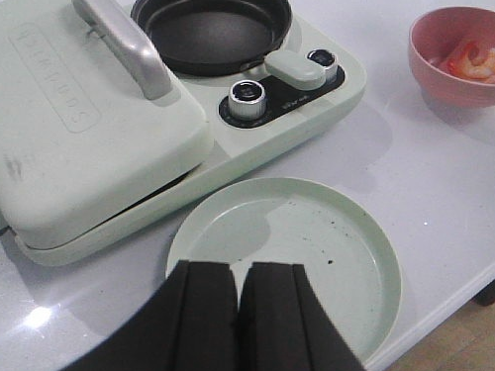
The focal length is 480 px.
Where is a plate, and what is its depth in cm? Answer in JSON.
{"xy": [267, 220], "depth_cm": 43.2}
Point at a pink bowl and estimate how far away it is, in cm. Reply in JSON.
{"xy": [442, 32], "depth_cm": 54.8}
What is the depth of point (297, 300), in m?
0.099
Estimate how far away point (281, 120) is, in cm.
43.2
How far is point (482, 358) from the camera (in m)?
1.147
